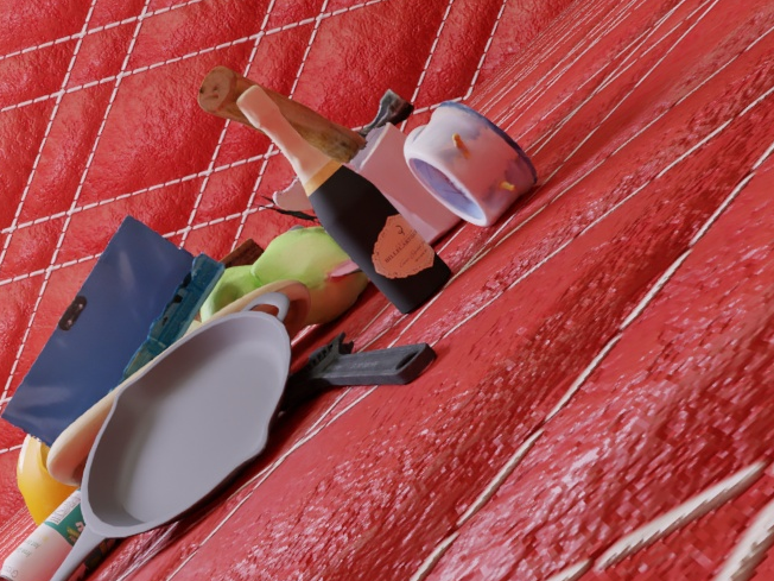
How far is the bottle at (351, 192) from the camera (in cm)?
73.8
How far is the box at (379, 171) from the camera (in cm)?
91.4
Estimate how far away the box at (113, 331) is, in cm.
99.1
